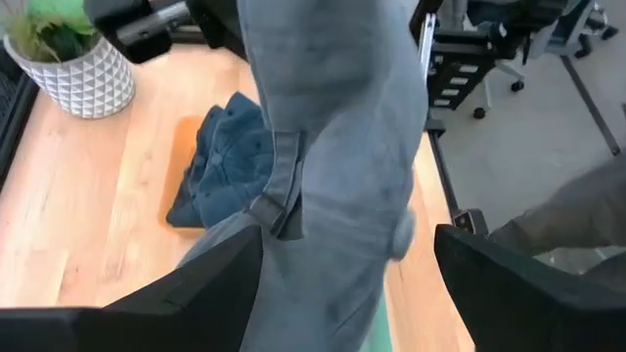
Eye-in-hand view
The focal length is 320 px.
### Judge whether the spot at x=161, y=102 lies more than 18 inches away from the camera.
Yes.

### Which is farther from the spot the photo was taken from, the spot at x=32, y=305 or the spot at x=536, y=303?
The spot at x=32, y=305.

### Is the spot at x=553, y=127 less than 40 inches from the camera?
No.

